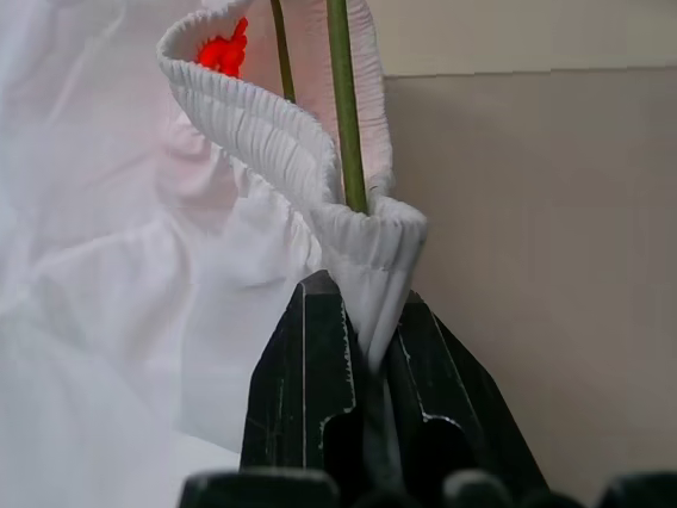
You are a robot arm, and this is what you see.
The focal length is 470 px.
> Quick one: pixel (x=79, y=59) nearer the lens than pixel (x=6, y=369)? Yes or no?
no
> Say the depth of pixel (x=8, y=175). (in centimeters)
26 cm
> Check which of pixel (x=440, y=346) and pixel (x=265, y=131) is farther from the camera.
pixel (x=265, y=131)
